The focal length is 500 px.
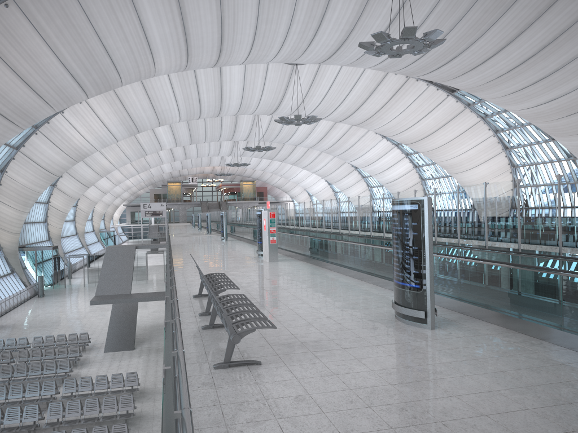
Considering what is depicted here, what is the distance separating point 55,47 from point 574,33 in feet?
94.0

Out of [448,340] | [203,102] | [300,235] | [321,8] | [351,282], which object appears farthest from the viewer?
[203,102]

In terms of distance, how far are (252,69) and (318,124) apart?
23.0 meters

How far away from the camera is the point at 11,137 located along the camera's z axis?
94.6 feet

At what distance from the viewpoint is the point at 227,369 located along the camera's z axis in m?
5.54

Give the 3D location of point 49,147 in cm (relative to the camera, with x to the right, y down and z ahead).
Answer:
(-1982, -569, 4150)

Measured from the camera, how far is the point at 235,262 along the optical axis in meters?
17.8

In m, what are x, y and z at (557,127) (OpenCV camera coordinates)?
(20.12, -6.66, 37.52)

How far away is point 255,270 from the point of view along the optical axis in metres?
15.1

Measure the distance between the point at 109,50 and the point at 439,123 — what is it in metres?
33.7

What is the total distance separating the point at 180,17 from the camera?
25491 millimetres

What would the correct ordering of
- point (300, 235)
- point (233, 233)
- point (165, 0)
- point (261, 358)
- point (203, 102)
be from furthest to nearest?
point (203, 102)
point (233, 233)
point (165, 0)
point (300, 235)
point (261, 358)

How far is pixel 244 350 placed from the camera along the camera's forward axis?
6254 millimetres

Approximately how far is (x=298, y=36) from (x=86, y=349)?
20914 millimetres

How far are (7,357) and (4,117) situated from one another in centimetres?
1225

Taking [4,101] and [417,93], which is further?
[417,93]

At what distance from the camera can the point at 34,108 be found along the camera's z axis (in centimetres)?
2719

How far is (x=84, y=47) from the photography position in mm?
24884

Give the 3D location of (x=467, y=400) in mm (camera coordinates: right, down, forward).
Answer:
(1583, 1633, 4435)

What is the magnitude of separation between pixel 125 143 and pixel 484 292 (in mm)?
57537

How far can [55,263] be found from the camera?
48.4m

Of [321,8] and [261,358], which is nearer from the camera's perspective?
[261,358]

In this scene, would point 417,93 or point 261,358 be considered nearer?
point 261,358
